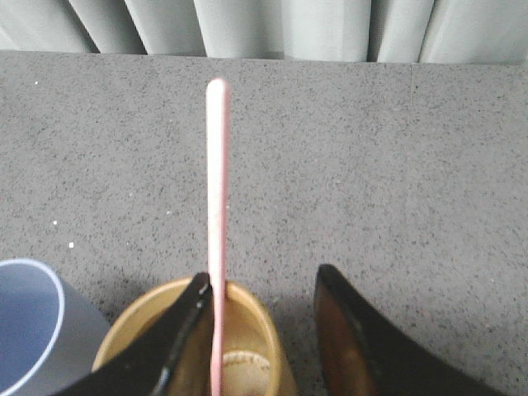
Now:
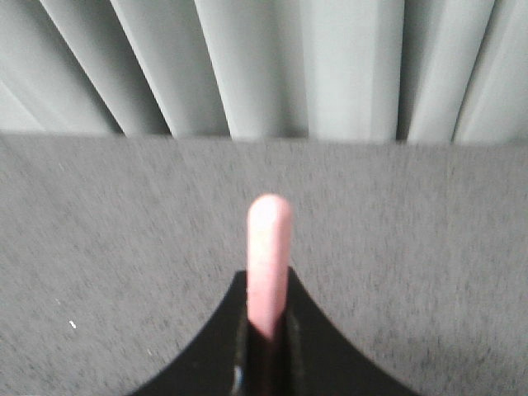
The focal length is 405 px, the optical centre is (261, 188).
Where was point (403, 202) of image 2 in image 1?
[368, 115]
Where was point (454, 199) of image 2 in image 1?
[415, 112]
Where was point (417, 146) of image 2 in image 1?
[385, 65]
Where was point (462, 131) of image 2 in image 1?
[427, 52]
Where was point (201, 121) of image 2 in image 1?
[178, 42]
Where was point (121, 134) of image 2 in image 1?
[98, 54]
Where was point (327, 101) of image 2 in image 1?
[302, 19]
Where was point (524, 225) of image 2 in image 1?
[475, 133]
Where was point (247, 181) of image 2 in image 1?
hidden
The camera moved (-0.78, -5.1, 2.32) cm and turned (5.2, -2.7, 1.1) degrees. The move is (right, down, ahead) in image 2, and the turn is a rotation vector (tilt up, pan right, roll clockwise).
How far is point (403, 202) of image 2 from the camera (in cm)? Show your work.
Same point in image 1: (368, 115)
Lens distortion: small
Without the rotation = (368, 115) rotated by (-5.2, 2.7, -1.1) degrees = (386, 150)
Shift in y = 150 - 202 = -52 px
Pixels from centre = 150 - 188 = -38 px
Depth = (focal length * move down - pixels from centre * move ahead) / shift = (405 * (-5.1) - (-38) * 2.32) / (-52) = (-2065.5 - (-88.16)) / (-52) = -1977.34 / (-52) = 38.0 cm
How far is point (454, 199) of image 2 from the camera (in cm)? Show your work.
Same point in image 1: (415, 112)
Lens distortion: small
Without the rotation = (415, 112) rotated by (-5.2, 2.7, -1.1) degrees = (434, 145)
Shift in y = 145 - 199 = -54 px
Pixels from centre = 145 - 188 = -43 px
Depth = (focal length * move down - pixels from centre * move ahead) / shift = (405 * (-5.1) - (-43) * 2.32) / (-54) = (-2065.5 - (-99.76)) / (-54) = -1965.74 / (-54) = 36.4 cm
